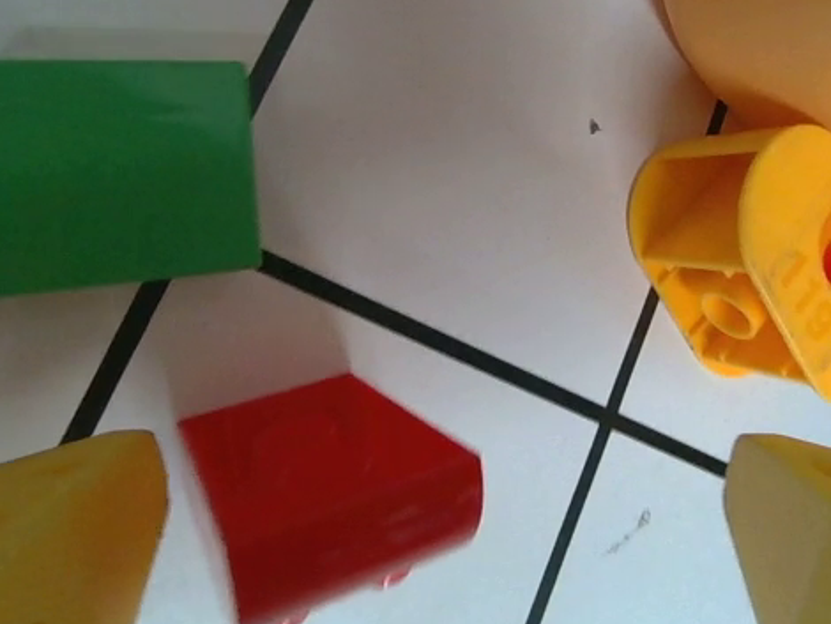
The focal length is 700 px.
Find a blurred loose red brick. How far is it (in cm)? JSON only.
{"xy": [342, 492], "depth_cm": 8.5}
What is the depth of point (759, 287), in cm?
13.2
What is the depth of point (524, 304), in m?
0.145
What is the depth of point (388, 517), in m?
0.083
